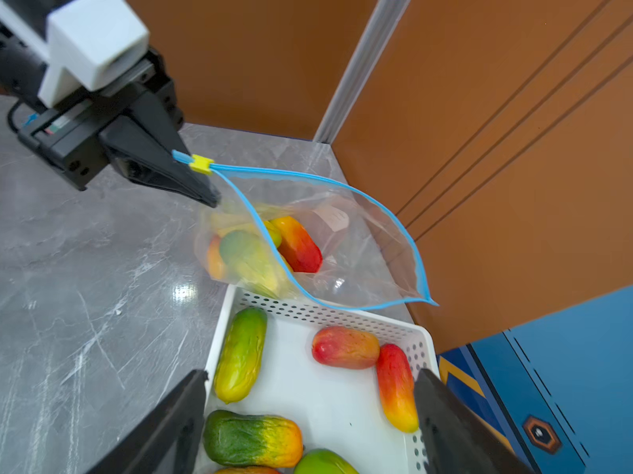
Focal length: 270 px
Operator: What about the white perforated basket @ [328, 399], within 18 cm of the jaw tips? Reply YES or NO.
Robot: NO
Operator: What about the mango @ [346, 348], within 20 cm of the jaw tips? Reply YES or NO.
Robot: NO
